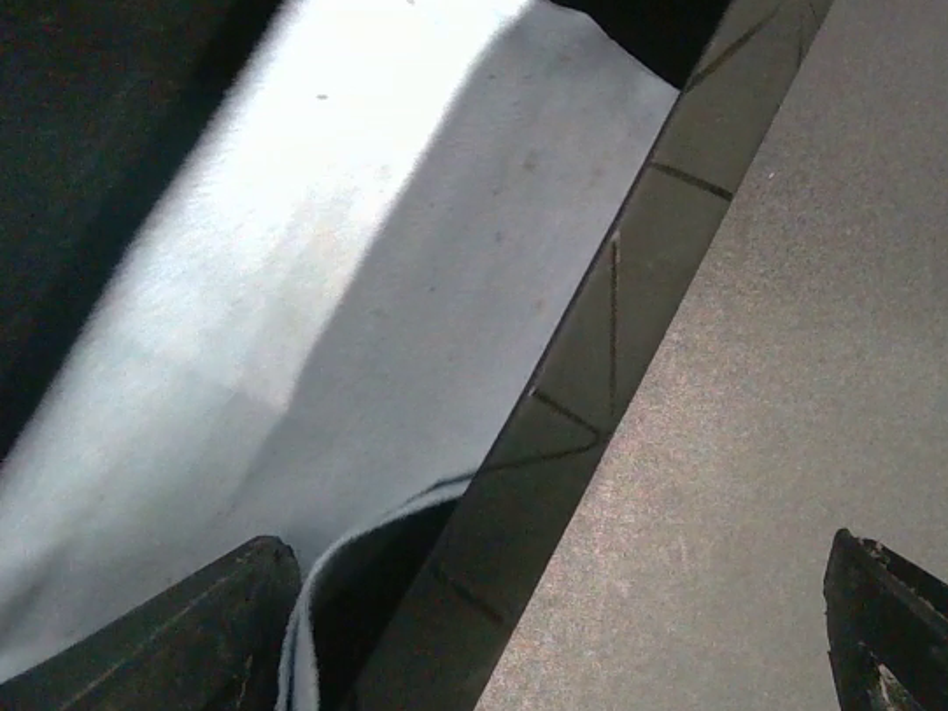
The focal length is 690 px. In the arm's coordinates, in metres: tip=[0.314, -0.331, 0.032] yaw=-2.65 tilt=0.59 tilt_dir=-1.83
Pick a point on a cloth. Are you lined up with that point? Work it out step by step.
Cloth: pixel (312, 342)
Where the gripper would land: (512, 531)
Error right in the image ≈ -0.032 m
Error up in the image ≈ 0.032 m
Image right, in the arm's axes = (cos(yaw), sin(yaw)) = (cos(-2.65), sin(-2.65)) = (-0.882, -0.472)
Image up, in the arm's axes = (-sin(yaw), cos(yaw)) = (0.472, -0.882)
Move = error right · image right + error up · image up = -0.032 · (-0.882, -0.472) + 0.032 · (0.472, -0.882) = (0.043, -0.013) m
New position = tip + move = (0.314, -0.331) + (0.043, -0.013) = (0.357, -0.344) m
Distance to move = √(0.043² + (-0.013)²) = 0.045 m
Lined up (within 0.02 m)? 0.045 ≥ 0.02, so no
